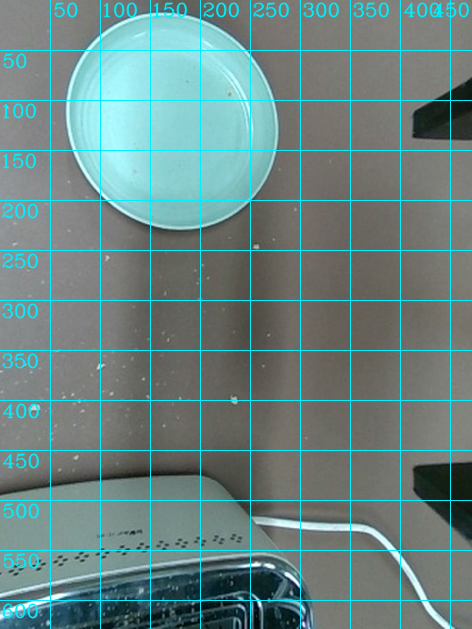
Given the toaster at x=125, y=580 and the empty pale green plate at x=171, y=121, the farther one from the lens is the empty pale green plate.
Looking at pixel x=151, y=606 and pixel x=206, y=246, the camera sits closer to pixel x=151, y=606.
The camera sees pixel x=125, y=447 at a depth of 51.4 centimetres.
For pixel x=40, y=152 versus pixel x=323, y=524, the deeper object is pixel x=323, y=524.
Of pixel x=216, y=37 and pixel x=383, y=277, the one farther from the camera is pixel x=383, y=277.
